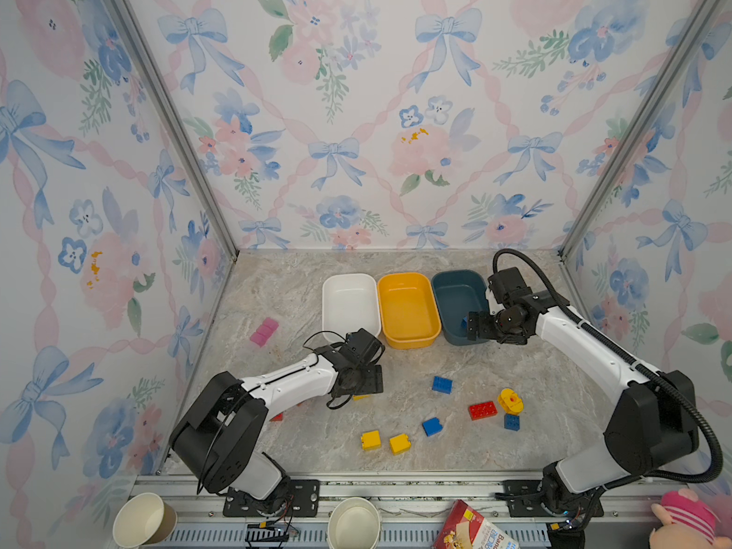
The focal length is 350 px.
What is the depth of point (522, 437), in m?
0.841
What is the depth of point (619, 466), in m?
0.486
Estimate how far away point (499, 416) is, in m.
0.875
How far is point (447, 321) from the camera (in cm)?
97.1
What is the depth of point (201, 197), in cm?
104.6
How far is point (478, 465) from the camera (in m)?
0.803
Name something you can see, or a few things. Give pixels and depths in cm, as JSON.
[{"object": "yellow plastic container", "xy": [411, 320], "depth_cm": 103.8}, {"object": "yellow duck lego", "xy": [508, 399], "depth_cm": 87.2}, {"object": "small blue lego brick", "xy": [512, 422], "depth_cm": 84.6}, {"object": "white paper bowl", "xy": [354, 522], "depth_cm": 72.7}, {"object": "brown paper cup", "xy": [158, 521], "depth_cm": 65.2}, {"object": "pink plush toy", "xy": [682, 519], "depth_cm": 67.9}]
